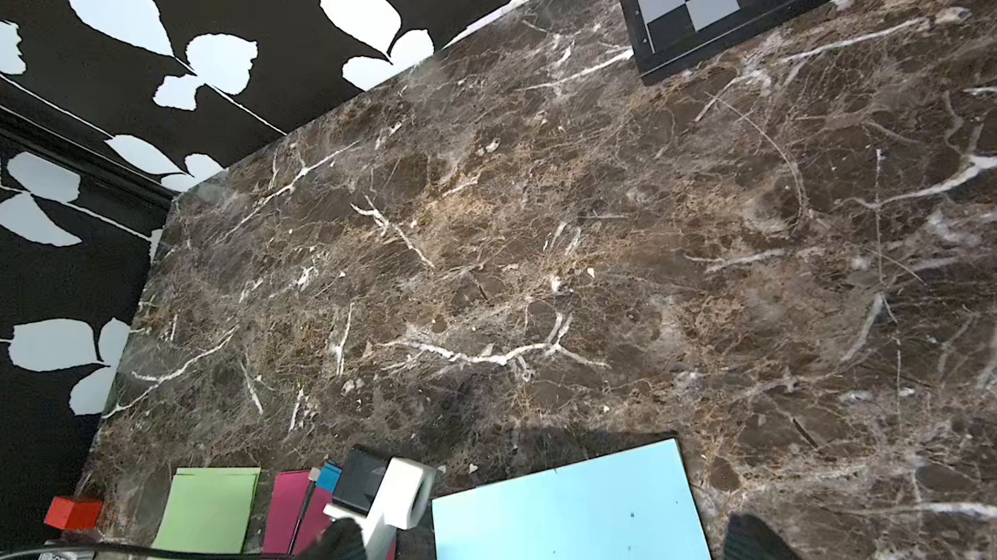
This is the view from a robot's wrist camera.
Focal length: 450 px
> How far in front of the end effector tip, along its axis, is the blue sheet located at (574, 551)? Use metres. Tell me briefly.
0.118 meters.
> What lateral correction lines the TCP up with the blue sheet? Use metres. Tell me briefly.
Looks like 0.021 meters to the right.
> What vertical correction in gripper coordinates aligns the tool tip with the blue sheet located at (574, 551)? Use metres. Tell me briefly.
Shift 0.181 meters down.
